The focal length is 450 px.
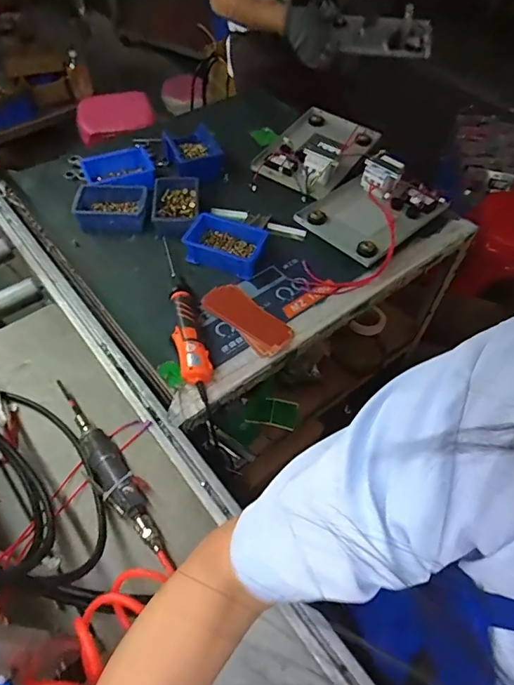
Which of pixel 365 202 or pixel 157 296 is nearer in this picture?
pixel 157 296

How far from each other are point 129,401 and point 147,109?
1504 millimetres

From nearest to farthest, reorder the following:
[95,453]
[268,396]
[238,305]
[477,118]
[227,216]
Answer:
[95,453], [238,305], [227,216], [268,396], [477,118]

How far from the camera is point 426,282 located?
121.1 cm

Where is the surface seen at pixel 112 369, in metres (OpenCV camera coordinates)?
(-0.252, 0.047, 0.786)

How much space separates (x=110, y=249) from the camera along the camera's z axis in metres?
0.932

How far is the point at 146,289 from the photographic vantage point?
86.3 centimetres

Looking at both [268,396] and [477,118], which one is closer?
[268,396]

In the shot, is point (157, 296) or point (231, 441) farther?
point (231, 441)

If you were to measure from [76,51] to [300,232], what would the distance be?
191.9 cm

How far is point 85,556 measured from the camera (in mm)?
612

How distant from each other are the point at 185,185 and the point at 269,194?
198 millimetres

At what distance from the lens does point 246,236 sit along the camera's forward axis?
0.913m

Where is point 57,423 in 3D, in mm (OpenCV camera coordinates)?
(-320, 130, 718)

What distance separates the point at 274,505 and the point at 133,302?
65.3 centimetres

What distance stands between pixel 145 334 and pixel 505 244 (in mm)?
1196

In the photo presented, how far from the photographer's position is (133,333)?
827mm

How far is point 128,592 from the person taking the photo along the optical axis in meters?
0.555

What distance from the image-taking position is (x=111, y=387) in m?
0.765

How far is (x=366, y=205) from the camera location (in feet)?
3.302

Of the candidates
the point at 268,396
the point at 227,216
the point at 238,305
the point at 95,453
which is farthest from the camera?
the point at 268,396

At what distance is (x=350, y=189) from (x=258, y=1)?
649mm

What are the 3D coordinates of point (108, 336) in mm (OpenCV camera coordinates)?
(-274, -11, 833)
